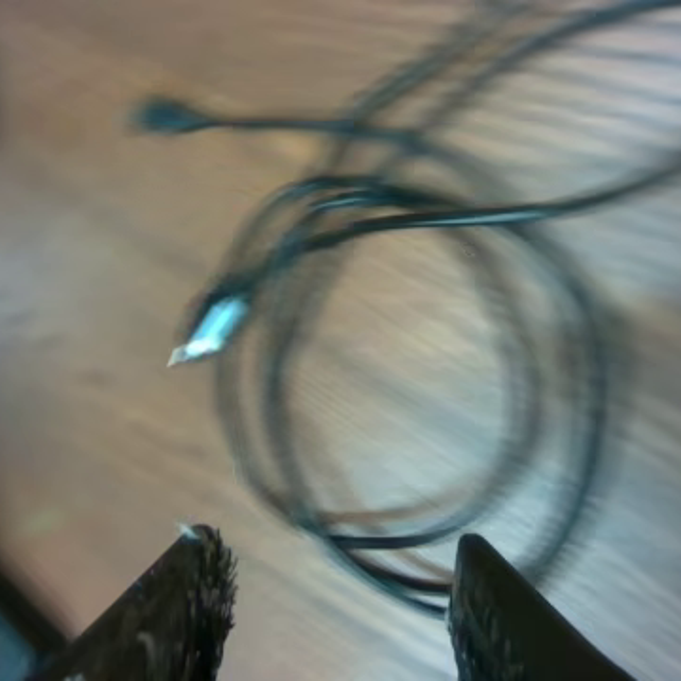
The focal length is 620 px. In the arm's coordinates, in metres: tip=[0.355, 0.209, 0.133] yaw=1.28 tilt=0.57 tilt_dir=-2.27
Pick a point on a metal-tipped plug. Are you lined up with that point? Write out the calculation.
Metal-tipped plug: pixel (222, 320)
Spot straight below the gripper: (554, 367)
Error right in the picture ≈ -0.154 m
Error up in the picture ≈ 0.000 m
Picture right, in the arm's axes = (cos(yaw), sin(yaw)) = (cos(1.28), sin(1.28)) = (0.287, 0.958)
Picture up, in the arm's axes = (-sin(yaw), cos(yaw)) = (-0.958, 0.287)
Move = error right · picture right + error up · picture up = -0.154 · (0.287, 0.958) + 0.000 · (-0.958, 0.287) = (-0.044, -0.148) m
Target = tip + move = (0.355, 0.209) + (-0.044, -0.148) = (0.311, 0.061) m
Distance to move = √((-0.044)² + (-0.148)²) = 0.154 m
Lined up (within 0.02 m)? 0.154 ≥ 0.02, so no
